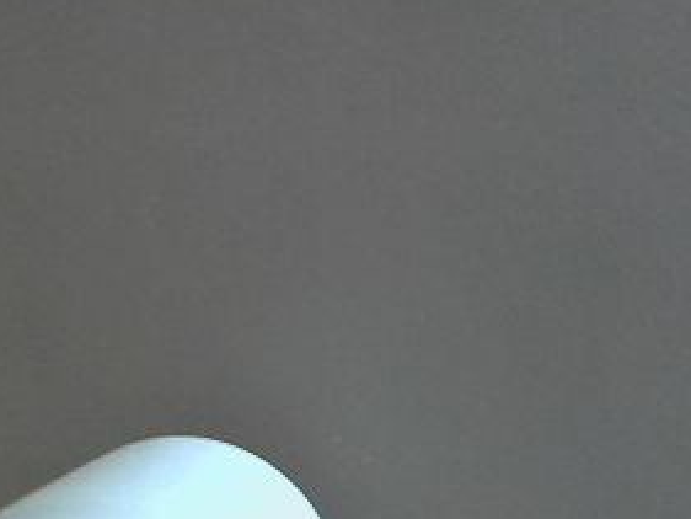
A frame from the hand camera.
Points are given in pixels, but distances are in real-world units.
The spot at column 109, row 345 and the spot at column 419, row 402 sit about 0.06 m from each other.
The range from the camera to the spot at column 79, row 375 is 0.23 m.
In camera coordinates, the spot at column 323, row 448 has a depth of 0.22 m.
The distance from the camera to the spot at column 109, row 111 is 0.22 m.
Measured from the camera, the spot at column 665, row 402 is 0.22 m away.
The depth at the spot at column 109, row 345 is 0.22 m.
